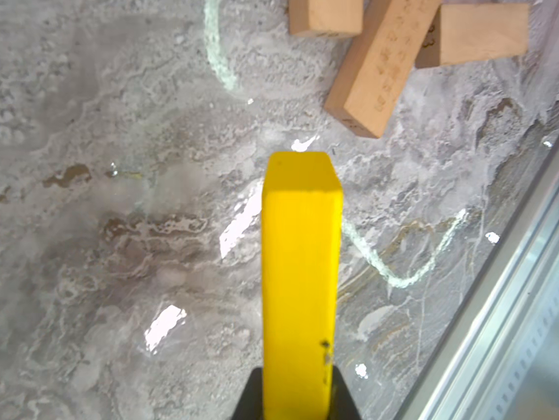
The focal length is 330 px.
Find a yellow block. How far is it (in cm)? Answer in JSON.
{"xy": [300, 218], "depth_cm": 5.8}
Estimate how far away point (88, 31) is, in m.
0.094
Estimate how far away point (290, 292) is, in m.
0.063
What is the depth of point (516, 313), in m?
0.279
